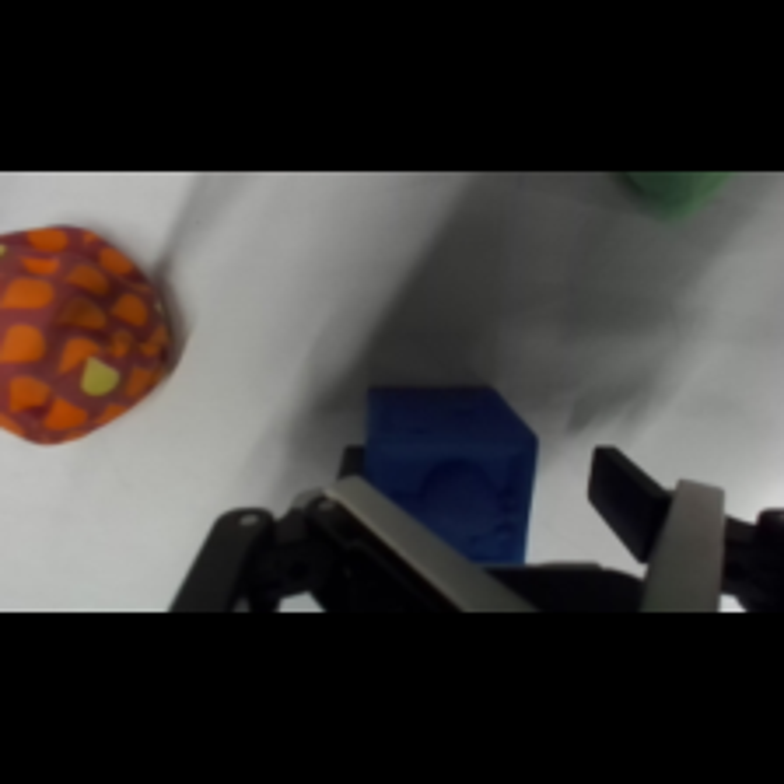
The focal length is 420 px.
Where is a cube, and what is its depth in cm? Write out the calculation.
Position in the image: (449, 470)
Opposite edges: (364, 466), (532, 477)
Size in pixels = sqrt((532 - 364)^2 + (477 - 466)^2) = 168 px
True size: about 5.5 cm
Distance = focal length * true size / size in pixels = 420 * 5.5 / 168 = 13.8 cm
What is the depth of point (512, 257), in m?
0.17
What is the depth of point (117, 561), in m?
0.20
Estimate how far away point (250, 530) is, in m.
0.10
